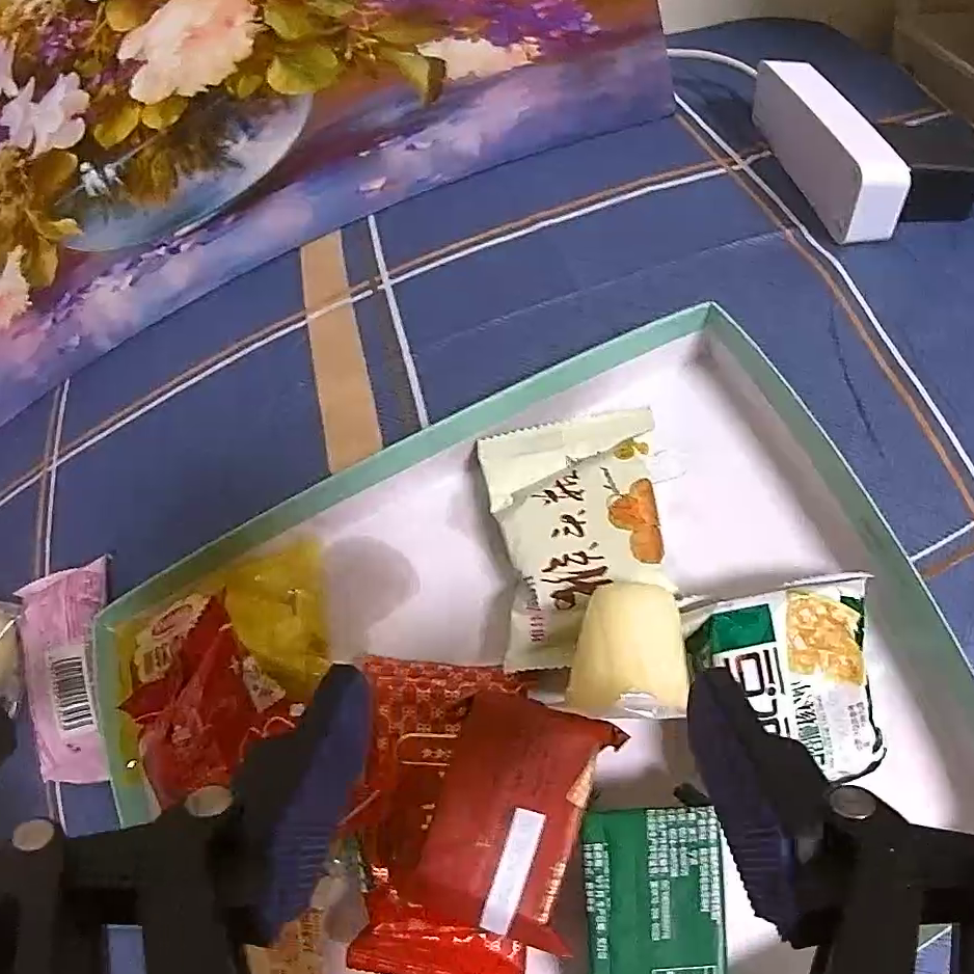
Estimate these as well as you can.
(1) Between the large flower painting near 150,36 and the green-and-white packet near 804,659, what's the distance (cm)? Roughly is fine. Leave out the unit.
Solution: 39
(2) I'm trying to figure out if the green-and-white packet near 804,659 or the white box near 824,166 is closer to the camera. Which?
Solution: green-and-white packet
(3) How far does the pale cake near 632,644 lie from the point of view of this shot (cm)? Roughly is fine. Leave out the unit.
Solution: 17
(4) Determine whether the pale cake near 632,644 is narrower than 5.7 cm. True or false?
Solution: True.
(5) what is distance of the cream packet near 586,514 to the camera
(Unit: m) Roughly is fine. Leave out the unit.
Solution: 0.21
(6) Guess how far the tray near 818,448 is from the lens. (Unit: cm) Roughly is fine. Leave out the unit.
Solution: 20
